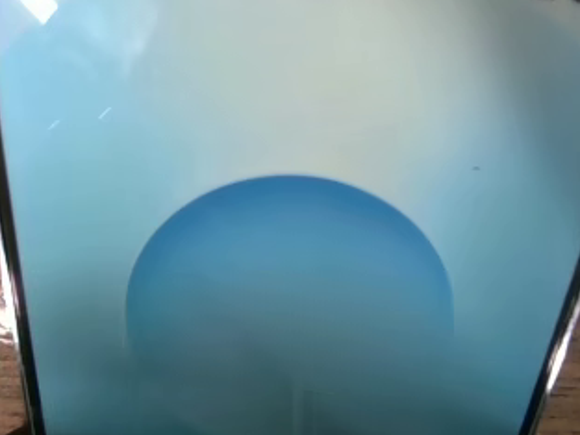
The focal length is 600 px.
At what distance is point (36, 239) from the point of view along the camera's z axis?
0.069m

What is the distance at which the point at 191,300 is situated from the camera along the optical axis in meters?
0.072

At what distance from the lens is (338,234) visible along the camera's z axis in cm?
6.8

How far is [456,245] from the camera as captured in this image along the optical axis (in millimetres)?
69

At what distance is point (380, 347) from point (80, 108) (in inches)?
1.75

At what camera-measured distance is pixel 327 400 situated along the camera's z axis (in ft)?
0.255

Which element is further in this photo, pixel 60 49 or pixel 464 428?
pixel 464 428

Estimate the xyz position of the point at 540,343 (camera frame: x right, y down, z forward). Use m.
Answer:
(0.031, 0.016, 0.075)

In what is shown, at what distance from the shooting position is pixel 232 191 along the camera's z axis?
0.217 ft

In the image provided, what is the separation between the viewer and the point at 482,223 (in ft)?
0.222

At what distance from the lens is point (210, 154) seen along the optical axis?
2.54 inches

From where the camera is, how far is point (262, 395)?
77 mm

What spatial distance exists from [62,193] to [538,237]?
5.4 centimetres

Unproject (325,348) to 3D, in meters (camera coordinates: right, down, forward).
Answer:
(0.004, 0.016, 0.074)

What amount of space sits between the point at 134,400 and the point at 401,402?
35 mm

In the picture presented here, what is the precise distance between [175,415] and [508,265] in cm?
4.7

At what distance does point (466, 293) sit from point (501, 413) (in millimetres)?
21

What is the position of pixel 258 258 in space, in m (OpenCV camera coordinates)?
(-0.004, 0.005, 0.069)

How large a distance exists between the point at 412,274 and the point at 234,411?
0.030 m
